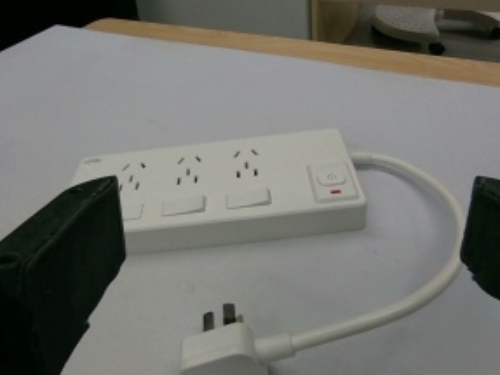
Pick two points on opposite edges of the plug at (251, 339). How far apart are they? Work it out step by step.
Physical size ≈ 4.9 cm
Endpoints: (185, 339), (290, 339)
Size in pixels = 290 − 185 = 105 px
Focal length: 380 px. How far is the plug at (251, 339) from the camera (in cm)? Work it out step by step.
Depth = focal length × physical size / size in pixels = 380 × 4.9 / 105 = 17.7 cm
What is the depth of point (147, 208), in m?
0.26
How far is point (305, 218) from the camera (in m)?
0.25
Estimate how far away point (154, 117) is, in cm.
39.3
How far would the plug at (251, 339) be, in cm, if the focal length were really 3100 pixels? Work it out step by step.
Depth = focal length × physical size / size in pixels = 3100 × 4.9 / 105 = 144.7 cm
